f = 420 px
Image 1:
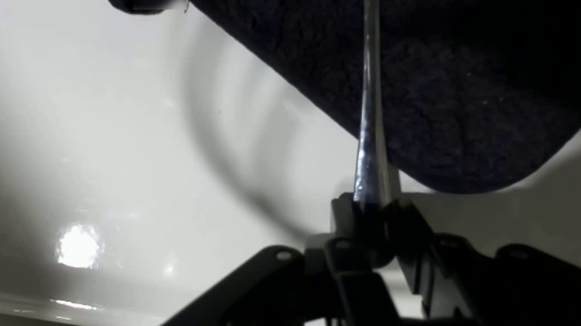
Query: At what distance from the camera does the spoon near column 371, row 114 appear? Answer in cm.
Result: 15.5 cm
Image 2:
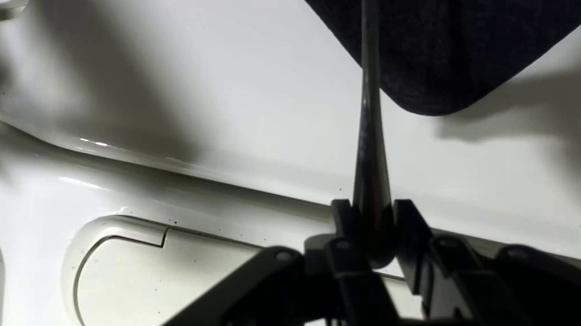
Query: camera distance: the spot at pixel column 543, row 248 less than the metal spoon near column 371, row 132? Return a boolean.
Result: false
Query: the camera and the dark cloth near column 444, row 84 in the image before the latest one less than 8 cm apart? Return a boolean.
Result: false
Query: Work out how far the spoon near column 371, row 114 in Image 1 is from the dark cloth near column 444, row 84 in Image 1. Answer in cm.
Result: 3.0 cm
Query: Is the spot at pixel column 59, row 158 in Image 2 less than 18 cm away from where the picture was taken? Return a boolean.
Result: false
